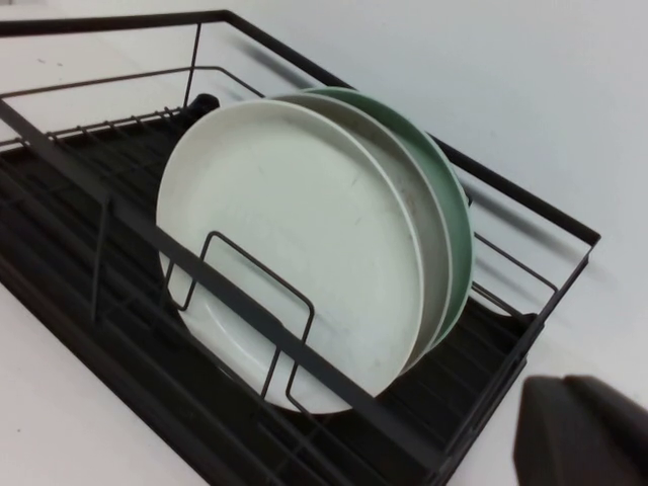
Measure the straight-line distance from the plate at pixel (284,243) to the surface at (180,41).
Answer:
Approx. 0.425 metres.
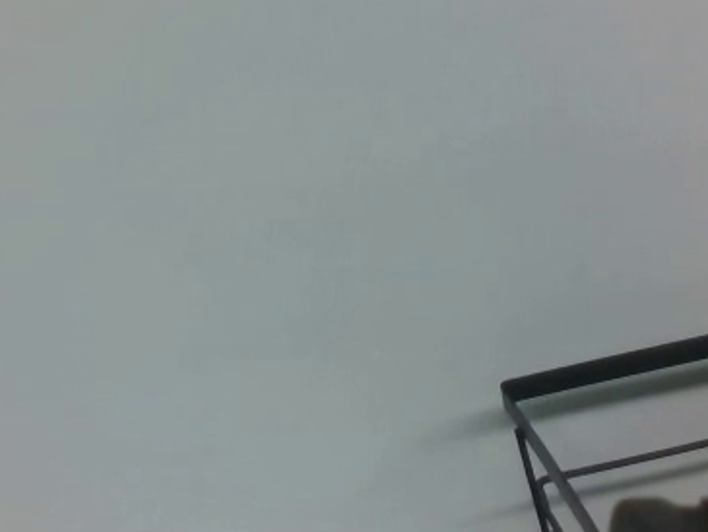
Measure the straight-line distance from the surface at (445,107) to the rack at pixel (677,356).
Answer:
Approx. 0.167 metres.
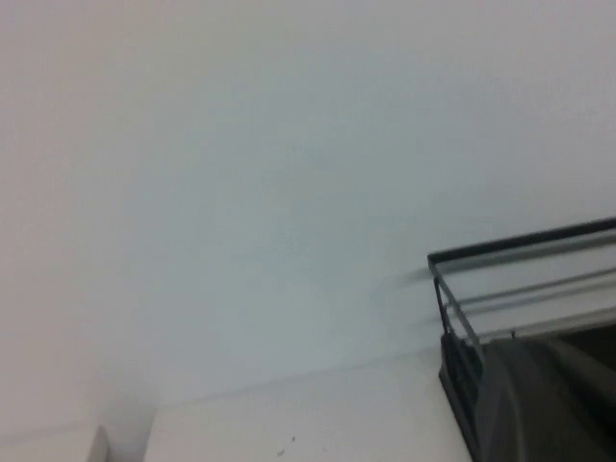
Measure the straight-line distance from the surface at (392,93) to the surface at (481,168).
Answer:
Approx. 0.115 metres.
